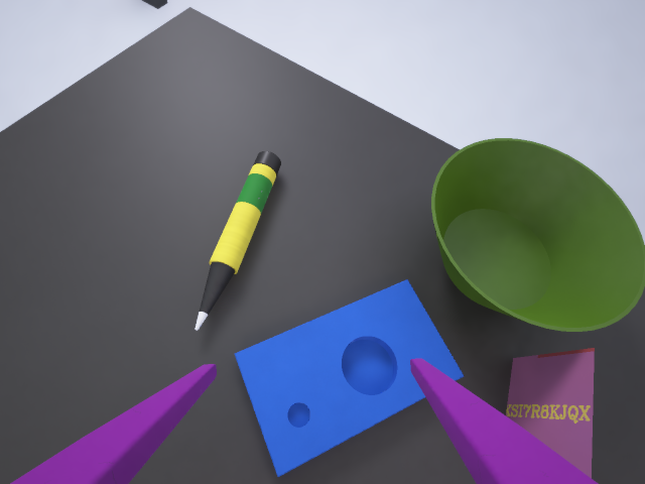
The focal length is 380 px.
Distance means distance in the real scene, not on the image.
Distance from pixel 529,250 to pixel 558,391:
9.6 cm
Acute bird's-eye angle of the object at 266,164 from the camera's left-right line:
75 degrees
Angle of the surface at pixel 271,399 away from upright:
90 degrees
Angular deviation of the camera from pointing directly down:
28 degrees
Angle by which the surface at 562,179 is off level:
63 degrees
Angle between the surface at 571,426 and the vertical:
12 degrees
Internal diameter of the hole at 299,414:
1.1 cm
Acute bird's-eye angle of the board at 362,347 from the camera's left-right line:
25 degrees
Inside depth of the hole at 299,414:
0.4 cm
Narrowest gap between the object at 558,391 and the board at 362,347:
3.0 cm
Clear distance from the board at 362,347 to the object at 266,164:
2.4 cm
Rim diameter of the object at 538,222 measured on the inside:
11.6 cm
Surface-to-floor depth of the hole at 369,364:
0.9 cm
